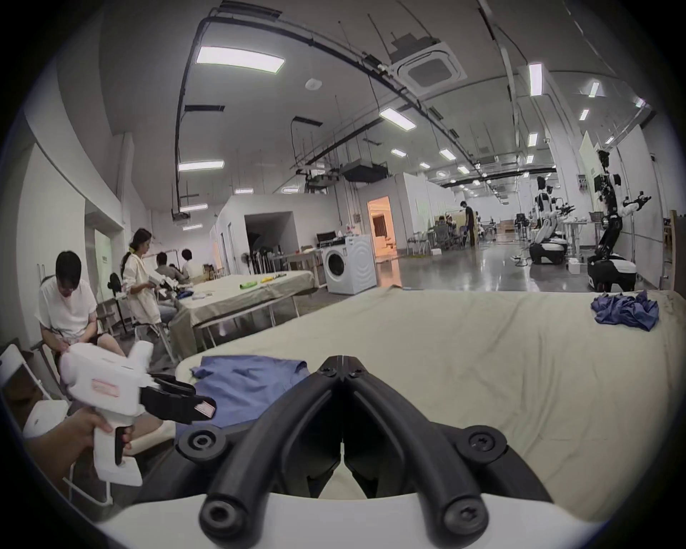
Between the spot at (454,205) and the spot at (376,339), the one that comes first in depth is the spot at (376,339).
Checking the spot at (215,140) against the spot at (324,255), the farther from the camera turns out to be the spot at (215,140).
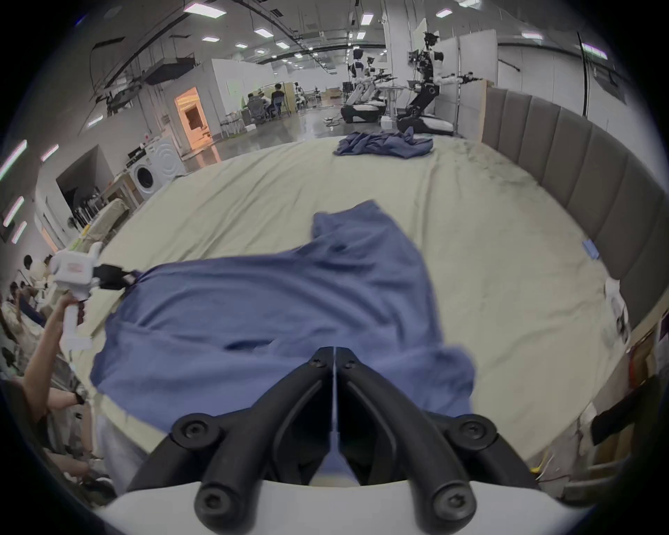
Between the spot at (453,110) and the spot at (318,236), the one that comes first in depth is the spot at (318,236).
Checking the spot at (325,170) against the spot at (469,333), the farther from the camera turns out to be the spot at (325,170).
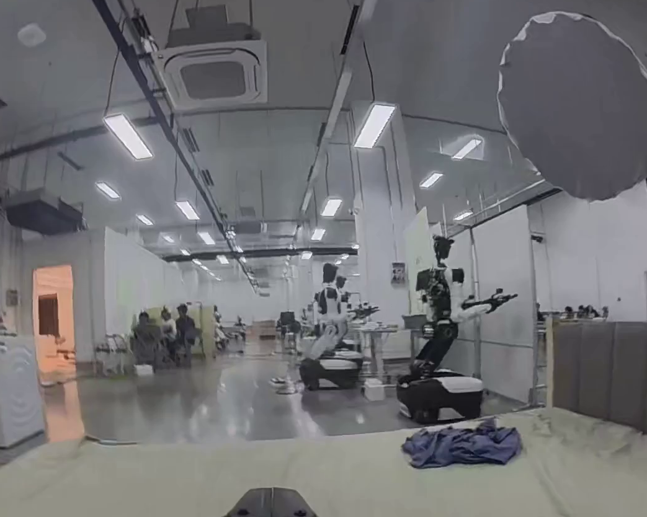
Between the spot at (31,237) and the spot at (424,417), the one that comes first in depth is the spot at (424,417).
Checking the spot at (217,283) against the spot at (388,439), the farther from the camera turns out to be the spot at (217,283).
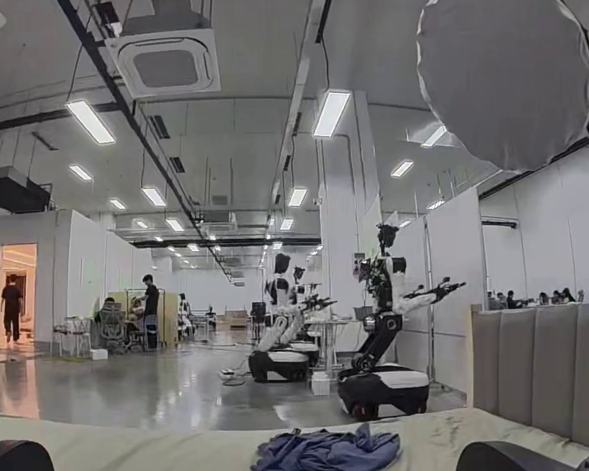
Between the spot at (108,421) and the spot at (292,26), the one that comes first in depth is the spot at (108,421).
Checking the spot at (229,282) against the spot at (56,375), the farther from the camera turns out to be the spot at (229,282).
